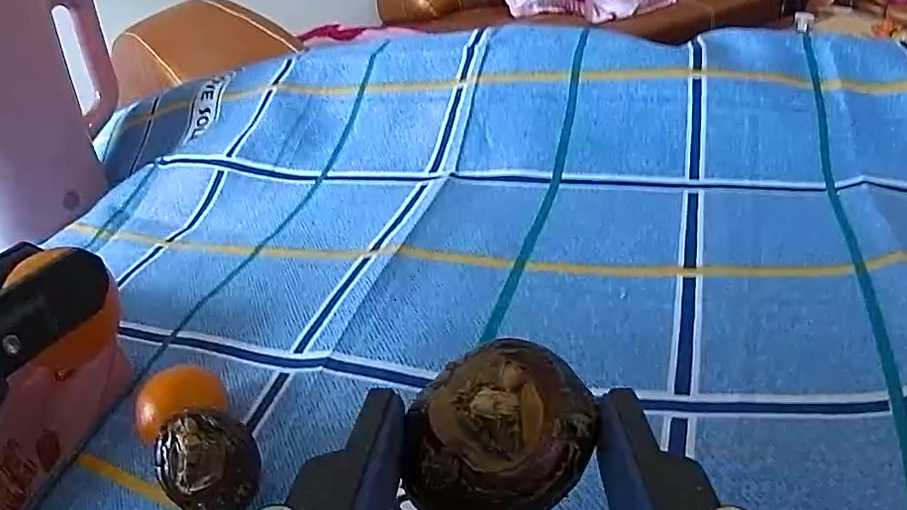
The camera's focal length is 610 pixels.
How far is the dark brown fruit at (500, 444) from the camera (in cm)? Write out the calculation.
True size ≈ 3.4 cm
Edge pixels: (432, 381), (561, 500)
Size in pixels = √((561 - 432)² + (500 - 381)²) = 176 px
Depth = focal length · true size / size in pixels = 610 · 3.4 / 176 = 11.8 cm
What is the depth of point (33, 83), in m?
0.366
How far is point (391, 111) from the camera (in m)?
0.405
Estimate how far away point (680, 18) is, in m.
2.309
